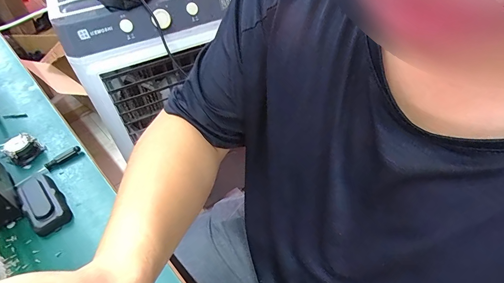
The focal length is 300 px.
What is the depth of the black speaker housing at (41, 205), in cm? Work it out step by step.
Edge pixels: (28, 178), (58, 230)
True span ≈ 9.2 cm
Span in pixels = √((58 − 28)² + (230 − 178)²) = 60 px
Distance from the camera = focal length × true span ÷ span in pixels = 300 × 9.2 ÷ 60 = 46.0 cm
